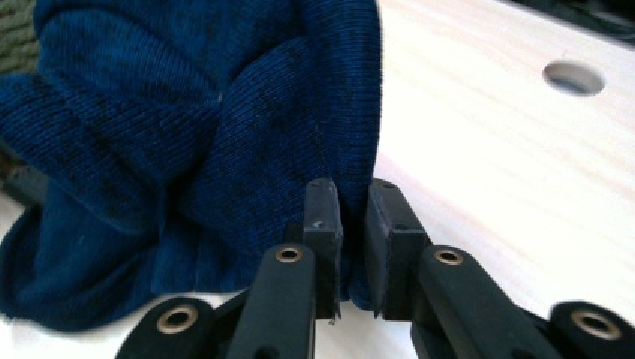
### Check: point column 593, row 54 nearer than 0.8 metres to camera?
yes

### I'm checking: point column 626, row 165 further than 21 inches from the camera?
no

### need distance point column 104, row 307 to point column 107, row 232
roughly 42 millimetres

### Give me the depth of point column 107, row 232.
Roughly 177 millimetres.

